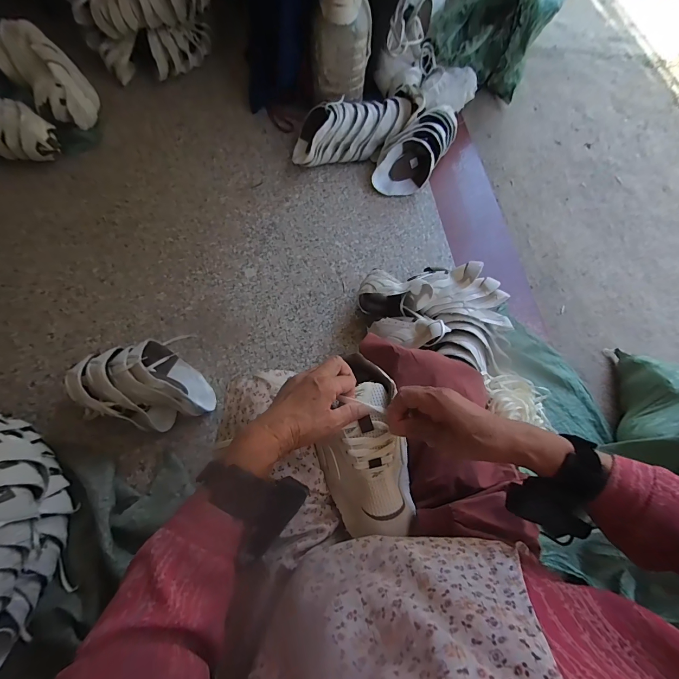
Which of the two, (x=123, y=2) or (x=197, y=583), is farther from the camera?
(x=123, y=2)

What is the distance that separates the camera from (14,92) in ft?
4.223

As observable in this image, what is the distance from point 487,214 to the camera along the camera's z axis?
1.158 m

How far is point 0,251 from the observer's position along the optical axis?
963mm

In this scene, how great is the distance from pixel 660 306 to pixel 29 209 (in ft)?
6.903

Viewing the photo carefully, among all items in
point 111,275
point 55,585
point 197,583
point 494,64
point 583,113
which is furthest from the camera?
point 583,113

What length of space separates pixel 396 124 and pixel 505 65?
1.976 feet

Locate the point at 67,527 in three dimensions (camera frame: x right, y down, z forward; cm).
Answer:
(-57.8, 40.0, 70.1)

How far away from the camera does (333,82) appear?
113.3 centimetres

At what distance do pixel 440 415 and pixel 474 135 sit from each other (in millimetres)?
1383

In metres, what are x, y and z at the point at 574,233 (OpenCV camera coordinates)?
(0.856, -0.387, 1.203)

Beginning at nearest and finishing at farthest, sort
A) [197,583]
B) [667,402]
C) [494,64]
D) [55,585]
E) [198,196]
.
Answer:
1. [197,583]
2. [55,585]
3. [667,402]
4. [198,196]
5. [494,64]

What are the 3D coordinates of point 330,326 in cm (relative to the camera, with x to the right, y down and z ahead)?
(-2.5, -3.8, 93.7)

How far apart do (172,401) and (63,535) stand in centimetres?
33.5

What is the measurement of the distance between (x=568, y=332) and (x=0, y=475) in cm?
138.7

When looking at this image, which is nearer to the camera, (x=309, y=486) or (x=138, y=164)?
(x=309, y=486)

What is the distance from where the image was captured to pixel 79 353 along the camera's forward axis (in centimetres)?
86.7

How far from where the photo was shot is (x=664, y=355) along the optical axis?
3.544 feet

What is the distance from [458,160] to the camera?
1241mm

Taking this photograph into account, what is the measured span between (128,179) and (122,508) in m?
0.998

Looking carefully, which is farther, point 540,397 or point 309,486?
point 540,397

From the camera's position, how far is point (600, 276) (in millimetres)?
1144

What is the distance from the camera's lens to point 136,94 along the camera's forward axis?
48.82 inches
